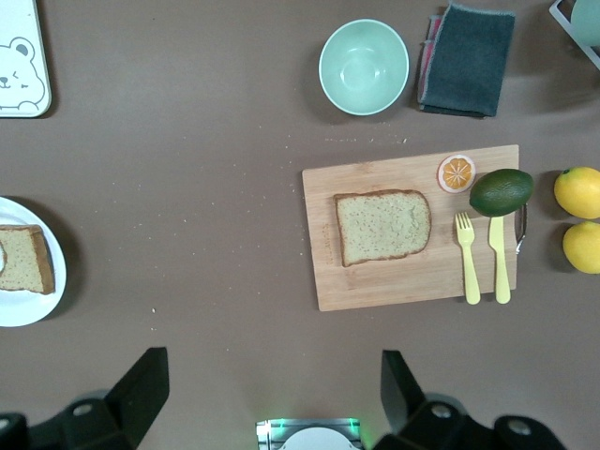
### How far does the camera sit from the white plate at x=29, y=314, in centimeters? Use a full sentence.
The range from the camera to the white plate at x=29, y=314 is 60.3cm.

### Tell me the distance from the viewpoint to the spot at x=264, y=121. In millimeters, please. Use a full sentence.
Measured from the camera, the spot at x=264, y=121 is 552mm away.

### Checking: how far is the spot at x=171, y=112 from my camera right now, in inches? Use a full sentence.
From the viewpoint of this photo, the spot at x=171, y=112 is 21.7in away.

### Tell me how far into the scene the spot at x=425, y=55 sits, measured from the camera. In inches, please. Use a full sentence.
The distance from the camera to the spot at x=425, y=55 is 20.5in.

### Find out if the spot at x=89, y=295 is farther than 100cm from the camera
no

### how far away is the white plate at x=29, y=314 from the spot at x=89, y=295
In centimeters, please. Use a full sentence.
Going straight from the spot at x=89, y=295 to the white plate at x=29, y=314 covers 9.5cm.

